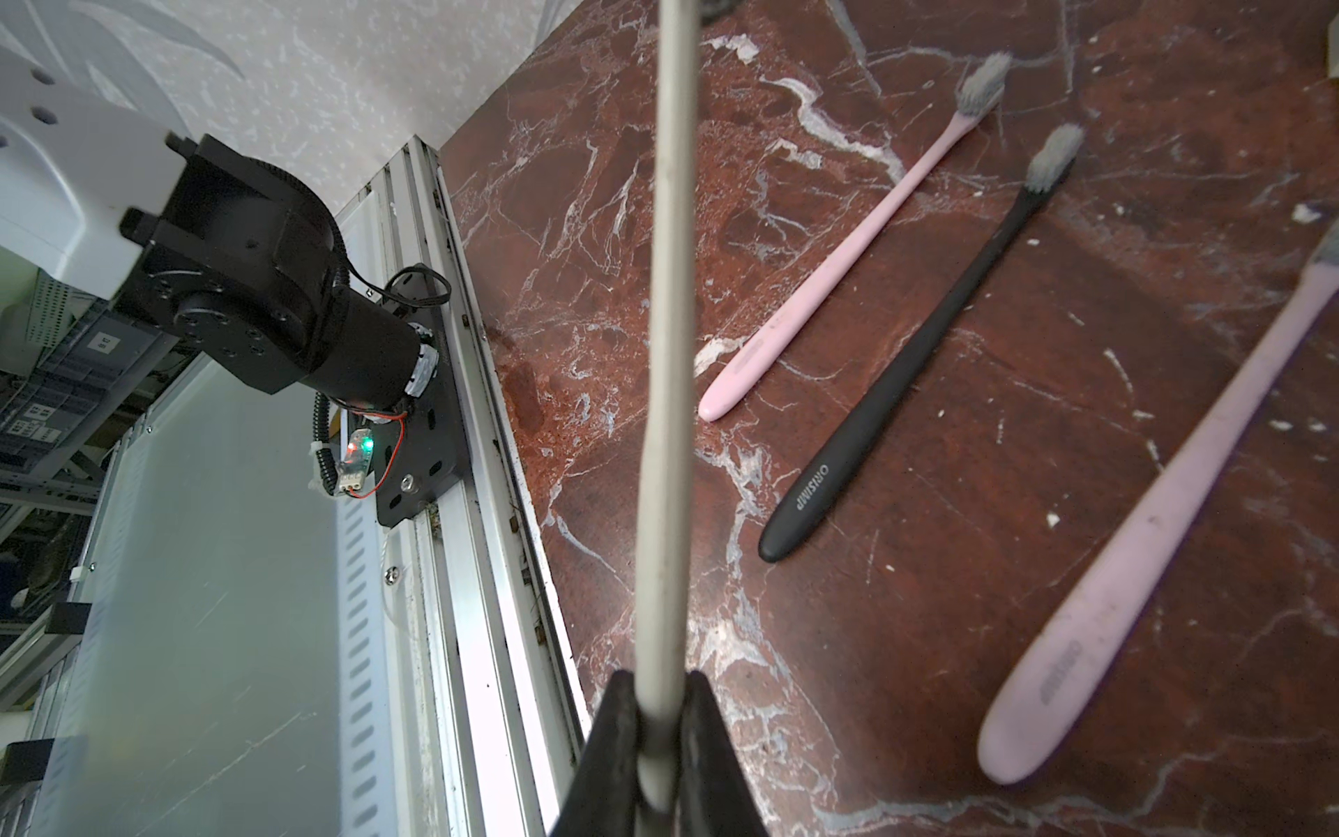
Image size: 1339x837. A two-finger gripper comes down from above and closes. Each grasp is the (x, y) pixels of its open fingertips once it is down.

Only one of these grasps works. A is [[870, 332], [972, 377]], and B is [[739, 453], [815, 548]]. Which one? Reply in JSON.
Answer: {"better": "A", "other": "off_balance"}

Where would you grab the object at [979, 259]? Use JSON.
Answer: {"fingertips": [[875, 341], [957, 379]]}

